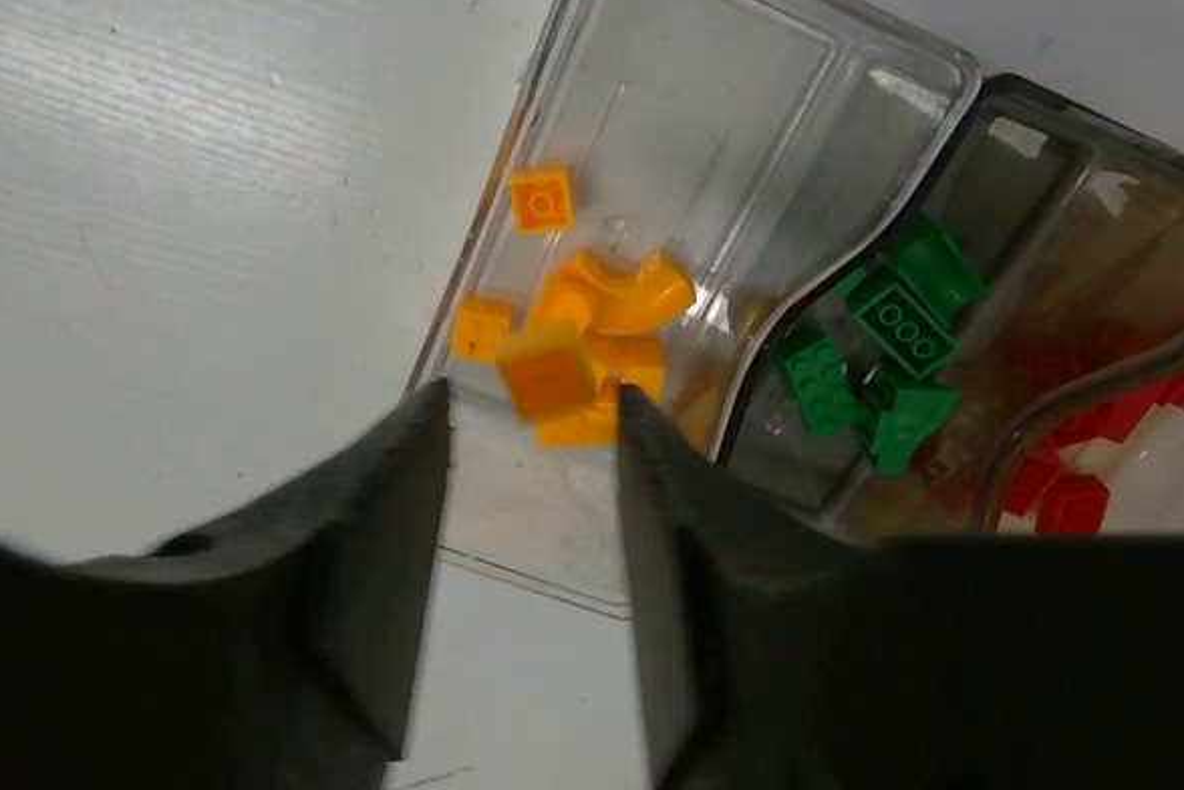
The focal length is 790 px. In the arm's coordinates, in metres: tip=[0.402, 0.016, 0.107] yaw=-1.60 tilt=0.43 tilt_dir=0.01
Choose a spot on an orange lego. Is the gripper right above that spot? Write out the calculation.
Orange lego: pixel (536, 190)
Spot straight below the gripper: (550, 229)
Offset right in the picture ≈ -0.003 m
Offset up in the picture ≈ 0.015 m
Picture right, in the arm's axes = (cos(yaw), sin(yaw)) = (cos(-1.60), sin(-1.60)) = (-0.029, -1.000)
Picture up, in the arm's axes = (-sin(yaw), cos(yaw)) = (1.000, -0.029)
Move = offset right · picture right + offset up · picture up = -0.003 · (-0.029, -1.000) + 0.015 · (1.000, -0.029) = (0.015, 0.003) m
Target = tip + move = (0.402, 0.016) + (0.015, 0.003) = (0.417, 0.019) m
Length of the move = √(0.015² + 0.003²) = 0.015 m
Lined up (within 0.02 m)? 0.015 < 0.02, so yes
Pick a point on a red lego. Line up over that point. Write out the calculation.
Red lego: pixel (1074, 506)
Spot straight below the gripper: (550, 229)
Offset right in the picture ≈ 0.173 m
Offset up in the picture ≈ -0.094 m
Picture right, in the arm's axes = (cos(yaw), sin(yaw)) = (cos(-1.60), sin(-1.60)) = (-0.029, -1.000)
Picture up, in the arm's axes = (-sin(yaw), cos(yaw)) = (1.000, -0.029)
Move = offset right · picture right + offset up · picture up = 0.173 · (-0.029, -1.000) + (-0.094) · (1.000, -0.029) = (-0.099, -0.170) m
Target = tip + move = (0.402, 0.016) + (-0.099, -0.170) = (0.303, -0.154) m
Length of the move = √((-0.099)² + (-0.170)²) = 0.197 m
Already lined up (within 0.02 m)? 0.197 ≥ 0.02, so no
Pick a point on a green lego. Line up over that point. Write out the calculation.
Green lego: pixel (810, 365)
Spot straight below the gripper: (550, 229)
Offset right in the picture ≈ 0.077 m
Offset up in the picture ≈ -0.039 m
Picture right, in the arm's axes = (cos(yaw), sin(yaw)) = (cos(-1.60), sin(-1.60)) = (-0.029, -1.000)
Picture up, in the arm's axes = (-sin(yaw), cos(yaw)) = (1.000, -0.029)
Move = offset right · picture right + offset up · picture up = 0.077 · (-0.029, -1.000) + (-0.039) · (1.000, -0.029) = (-0.041, -0.076) m
Target = tip + move = (0.402, 0.016) + (-0.041, -0.076) = (0.361, -0.060) m
Length of the move = √((-0.041)² + (-0.076)²) = 0.086 m
Already lined up (within 0.02 m)? 0.086 ≥ 0.02, so no
